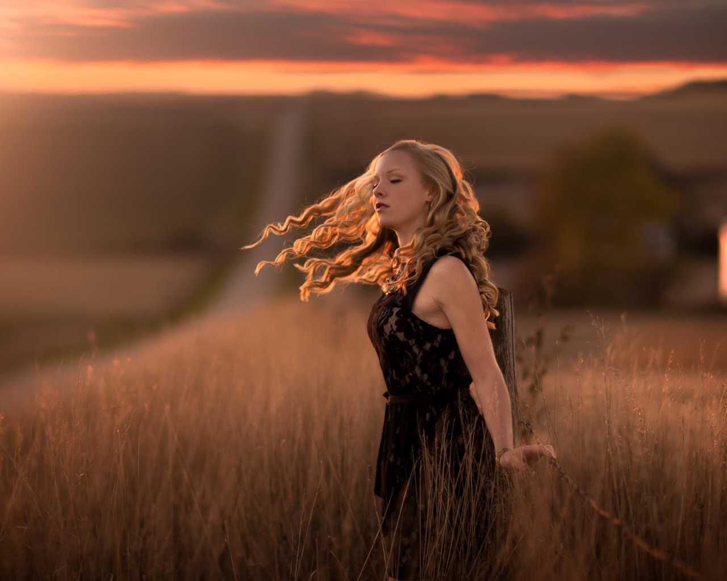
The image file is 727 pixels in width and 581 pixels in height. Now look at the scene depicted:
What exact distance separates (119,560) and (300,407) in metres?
1.38

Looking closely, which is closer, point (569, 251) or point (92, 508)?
point (92, 508)

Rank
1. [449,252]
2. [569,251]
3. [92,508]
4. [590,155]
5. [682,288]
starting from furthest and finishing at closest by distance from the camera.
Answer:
[590,155]
[569,251]
[682,288]
[92,508]
[449,252]

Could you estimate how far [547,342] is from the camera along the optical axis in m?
13.1

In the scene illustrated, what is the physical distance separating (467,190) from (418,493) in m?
1.28

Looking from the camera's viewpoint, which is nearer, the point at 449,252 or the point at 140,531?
the point at 449,252

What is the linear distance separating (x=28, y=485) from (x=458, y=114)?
69818 millimetres

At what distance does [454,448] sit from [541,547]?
481 mm

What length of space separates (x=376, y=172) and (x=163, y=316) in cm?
1640

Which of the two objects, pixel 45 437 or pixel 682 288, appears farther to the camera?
pixel 682 288

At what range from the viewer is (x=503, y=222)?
46.5 metres

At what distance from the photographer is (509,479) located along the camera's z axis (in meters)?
2.71

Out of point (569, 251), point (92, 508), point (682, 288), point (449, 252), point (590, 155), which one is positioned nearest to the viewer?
point (449, 252)

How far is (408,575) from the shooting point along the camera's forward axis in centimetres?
277

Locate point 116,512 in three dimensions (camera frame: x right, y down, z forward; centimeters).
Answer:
(-123, 111, 348)

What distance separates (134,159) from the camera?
5712 cm

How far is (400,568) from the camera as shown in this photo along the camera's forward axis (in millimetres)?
2803

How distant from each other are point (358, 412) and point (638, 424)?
1626 millimetres

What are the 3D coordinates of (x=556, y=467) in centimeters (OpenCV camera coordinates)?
(78, 72, 283)

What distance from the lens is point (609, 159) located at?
180 ft

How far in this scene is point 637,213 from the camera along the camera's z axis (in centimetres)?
5247

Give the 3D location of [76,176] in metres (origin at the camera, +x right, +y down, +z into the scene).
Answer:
(-21.07, -8.36, 51.25)

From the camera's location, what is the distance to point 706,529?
2668 mm
